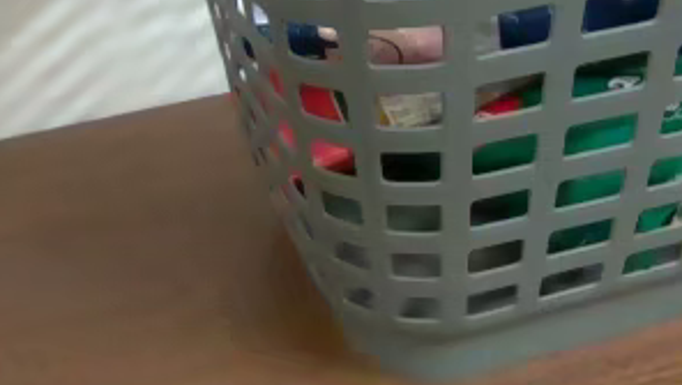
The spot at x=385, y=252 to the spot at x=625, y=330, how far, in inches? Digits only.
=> 5.4
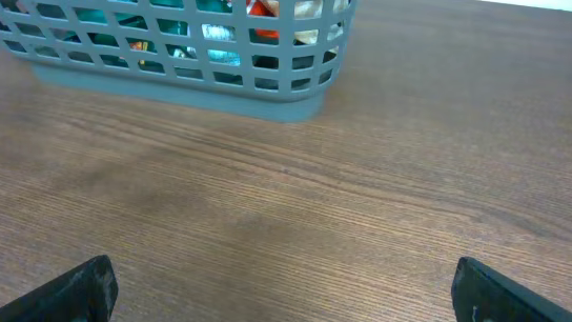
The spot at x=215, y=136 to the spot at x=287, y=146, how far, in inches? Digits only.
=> 2.8
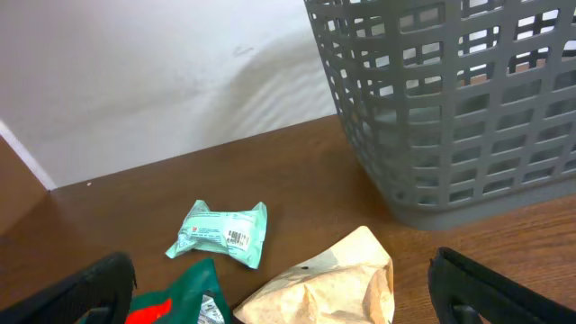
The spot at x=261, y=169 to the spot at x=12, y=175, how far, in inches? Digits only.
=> 20.7
